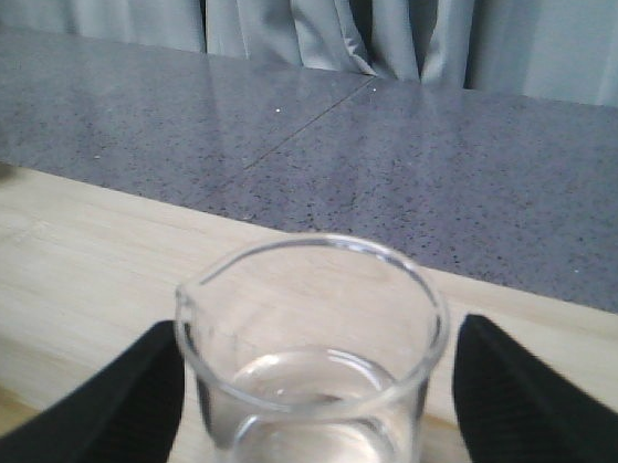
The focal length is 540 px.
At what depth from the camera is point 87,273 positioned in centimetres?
21.1

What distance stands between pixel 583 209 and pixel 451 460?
0.667 feet

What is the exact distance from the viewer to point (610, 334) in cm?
17.8

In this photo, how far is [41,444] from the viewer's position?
7.3 centimetres

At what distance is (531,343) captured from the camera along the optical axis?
6.89 inches

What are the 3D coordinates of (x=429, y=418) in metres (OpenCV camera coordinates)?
(0.033, 0.051, 0.150)

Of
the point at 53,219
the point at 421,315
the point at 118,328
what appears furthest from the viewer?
the point at 53,219

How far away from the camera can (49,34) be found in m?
0.672

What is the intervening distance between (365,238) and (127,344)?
0.419 ft

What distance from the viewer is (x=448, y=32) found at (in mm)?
468

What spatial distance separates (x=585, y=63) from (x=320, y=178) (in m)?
0.283

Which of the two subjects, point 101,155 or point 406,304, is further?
point 101,155

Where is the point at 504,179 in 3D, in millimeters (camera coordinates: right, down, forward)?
(119, -31, 324)

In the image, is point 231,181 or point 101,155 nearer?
point 231,181

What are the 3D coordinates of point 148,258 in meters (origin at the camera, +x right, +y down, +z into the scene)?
(-0.064, 0.010, 0.219)

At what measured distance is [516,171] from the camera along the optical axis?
33.4 cm

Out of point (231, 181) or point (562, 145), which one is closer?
point (231, 181)

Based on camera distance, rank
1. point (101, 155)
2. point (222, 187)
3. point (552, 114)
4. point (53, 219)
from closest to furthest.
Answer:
1. point (53, 219)
2. point (222, 187)
3. point (101, 155)
4. point (552, 114)

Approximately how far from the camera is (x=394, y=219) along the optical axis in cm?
28.2

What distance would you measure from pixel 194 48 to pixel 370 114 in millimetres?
275

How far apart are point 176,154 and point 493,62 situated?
30.8 centimetres

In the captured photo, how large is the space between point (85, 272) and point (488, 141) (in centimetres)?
28.1

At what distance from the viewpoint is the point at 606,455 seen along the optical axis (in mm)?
68
